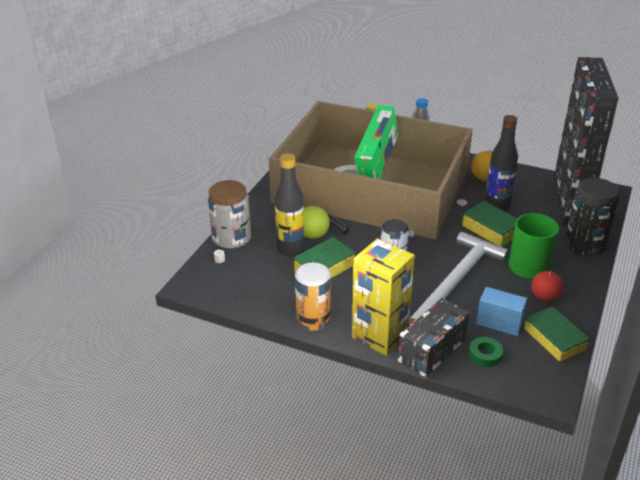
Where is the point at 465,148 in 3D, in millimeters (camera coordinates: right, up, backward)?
(341, 214, -1896)

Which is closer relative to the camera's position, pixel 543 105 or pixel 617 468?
pixel 617 468

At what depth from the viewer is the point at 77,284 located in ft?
9.166

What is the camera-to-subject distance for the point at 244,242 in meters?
1.765

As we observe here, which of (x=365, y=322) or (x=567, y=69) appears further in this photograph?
(x=567, y=69)

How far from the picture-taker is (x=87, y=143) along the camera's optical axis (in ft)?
11.653

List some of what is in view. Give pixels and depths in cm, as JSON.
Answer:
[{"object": "sponge", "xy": [490, 223], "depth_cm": 177.1}, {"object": "box", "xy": [433, 337], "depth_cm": 144.2}]

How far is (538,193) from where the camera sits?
6.326 ft

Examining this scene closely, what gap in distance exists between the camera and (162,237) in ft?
9.858

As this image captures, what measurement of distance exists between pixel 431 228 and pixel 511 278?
209 mm

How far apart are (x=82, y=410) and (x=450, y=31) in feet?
10.047

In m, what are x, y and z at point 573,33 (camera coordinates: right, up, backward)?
(1.401, 1.141, -4.468)

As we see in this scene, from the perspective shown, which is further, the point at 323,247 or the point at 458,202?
the point at 458,202

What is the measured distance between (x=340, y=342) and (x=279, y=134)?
7.174 ft

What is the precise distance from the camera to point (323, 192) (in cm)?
182.9

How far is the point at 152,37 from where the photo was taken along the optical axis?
13.539 feet

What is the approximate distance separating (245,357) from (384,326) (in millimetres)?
1123

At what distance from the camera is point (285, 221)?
1.686 metres
